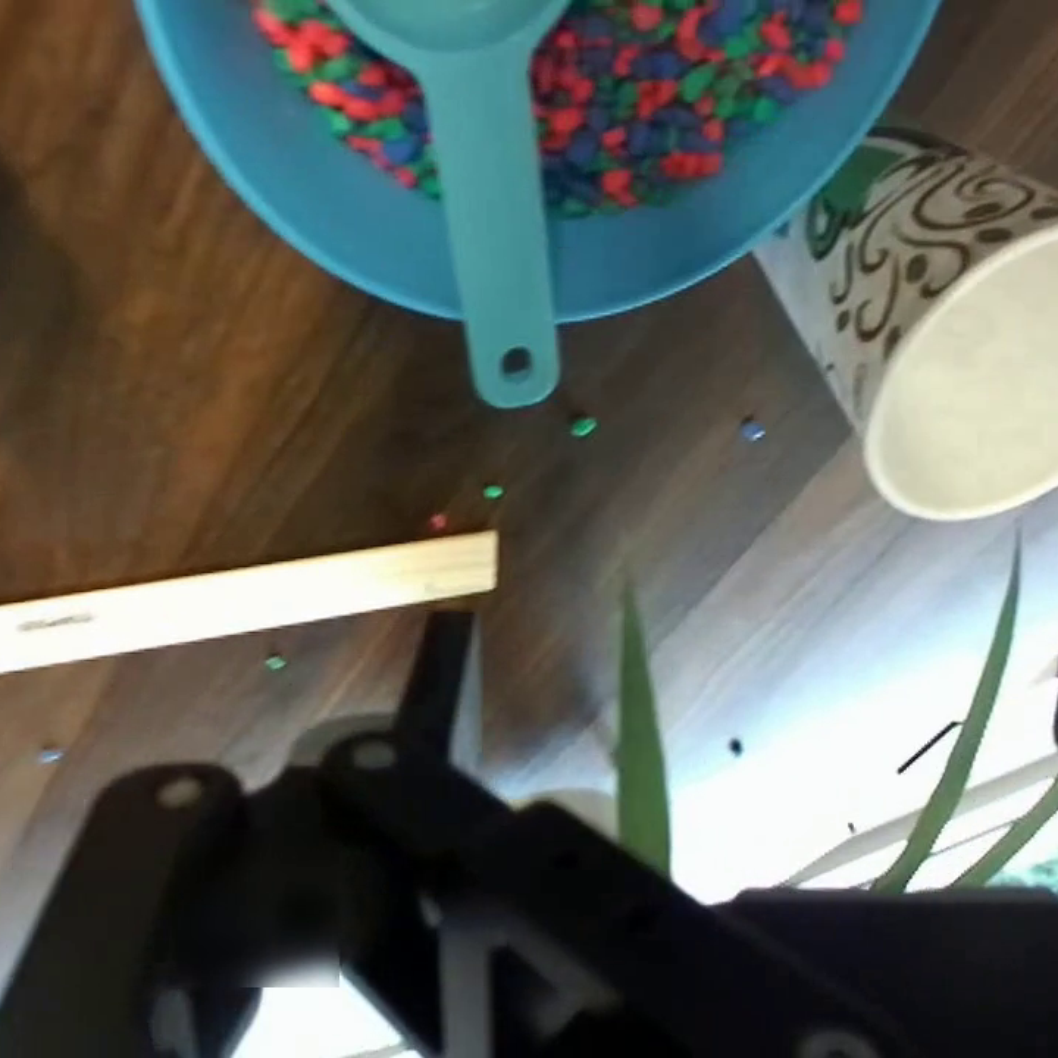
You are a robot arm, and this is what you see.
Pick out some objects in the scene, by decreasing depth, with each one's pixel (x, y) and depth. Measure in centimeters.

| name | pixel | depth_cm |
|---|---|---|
| small colored pebble | [638, 102] | 27.0 |
| blue bowl | [274, 147] | 24.2 |
| teal plastic scoop | [469, 59] | 22.5 |

